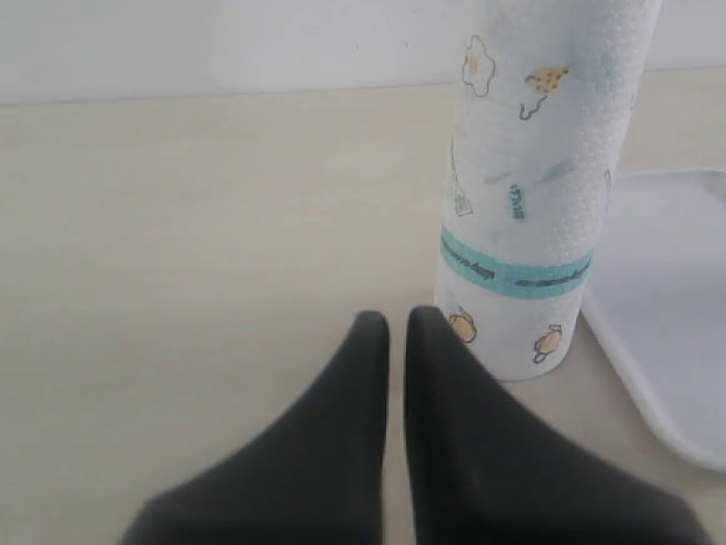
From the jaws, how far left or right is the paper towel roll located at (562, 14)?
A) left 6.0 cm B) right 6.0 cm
B)
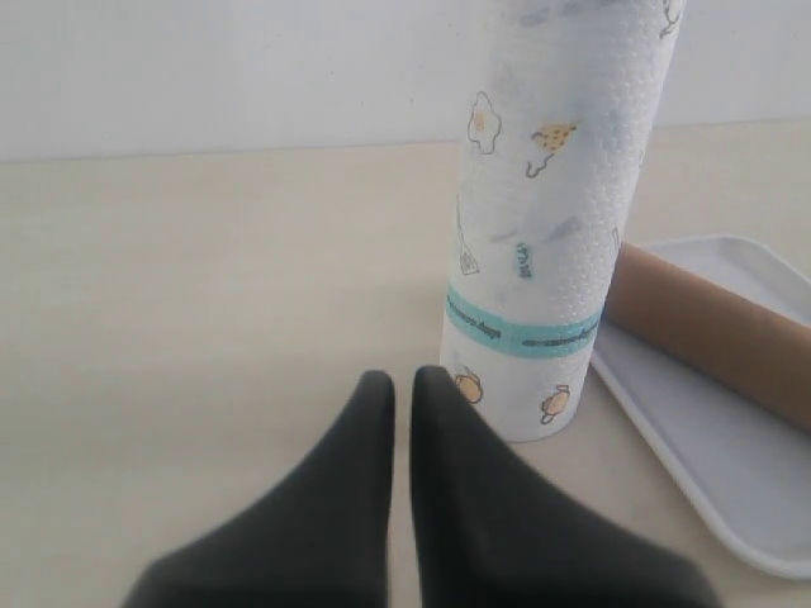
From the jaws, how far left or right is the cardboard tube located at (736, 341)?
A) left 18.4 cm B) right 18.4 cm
B)
